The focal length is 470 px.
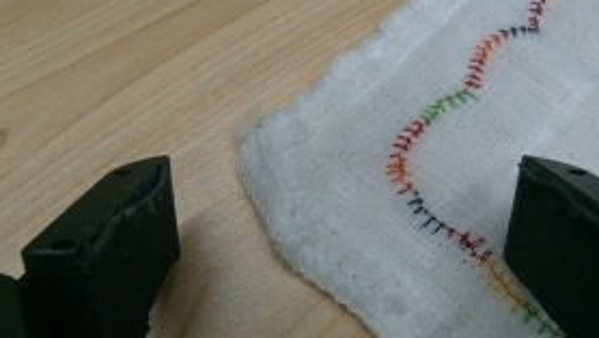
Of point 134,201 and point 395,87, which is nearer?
point 134,201

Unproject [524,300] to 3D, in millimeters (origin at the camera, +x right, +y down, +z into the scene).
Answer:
(47, 27, 94)

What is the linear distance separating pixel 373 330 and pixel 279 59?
74 millimetres

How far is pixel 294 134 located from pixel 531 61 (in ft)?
0.227

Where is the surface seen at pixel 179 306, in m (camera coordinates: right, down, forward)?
(-0.024, 0.028, 0.094)

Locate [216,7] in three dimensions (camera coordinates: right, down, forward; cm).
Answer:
(-2.3, -4.6, 13.6)

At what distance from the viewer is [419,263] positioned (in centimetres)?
9.8

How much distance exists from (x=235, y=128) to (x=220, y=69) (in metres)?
0.019

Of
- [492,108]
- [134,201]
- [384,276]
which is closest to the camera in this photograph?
[134,201]

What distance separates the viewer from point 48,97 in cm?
12.0

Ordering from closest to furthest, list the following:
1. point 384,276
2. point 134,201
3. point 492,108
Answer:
point 134,201 < point 384,276 < point 492,108

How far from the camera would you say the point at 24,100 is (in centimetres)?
11.9

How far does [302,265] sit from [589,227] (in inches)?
2.10

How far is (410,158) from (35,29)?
0.107m

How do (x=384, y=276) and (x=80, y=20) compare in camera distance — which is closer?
(x=384, y=276)

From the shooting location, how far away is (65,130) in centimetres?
11.5

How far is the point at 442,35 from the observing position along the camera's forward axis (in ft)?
0.430

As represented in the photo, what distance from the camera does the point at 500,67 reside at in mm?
126

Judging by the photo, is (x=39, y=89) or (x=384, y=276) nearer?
(x=384, y=276)

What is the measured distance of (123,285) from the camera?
2.75 inches

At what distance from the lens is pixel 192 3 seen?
13.6 cm

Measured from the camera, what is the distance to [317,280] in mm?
96
